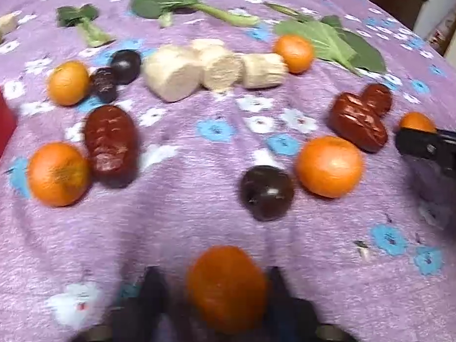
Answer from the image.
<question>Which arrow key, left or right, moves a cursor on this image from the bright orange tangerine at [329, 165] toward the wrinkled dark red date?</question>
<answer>left</answer>
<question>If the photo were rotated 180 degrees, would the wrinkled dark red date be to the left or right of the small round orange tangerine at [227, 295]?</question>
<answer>right</answer>
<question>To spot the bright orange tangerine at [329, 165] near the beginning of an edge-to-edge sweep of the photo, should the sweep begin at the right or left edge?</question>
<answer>right</answer>
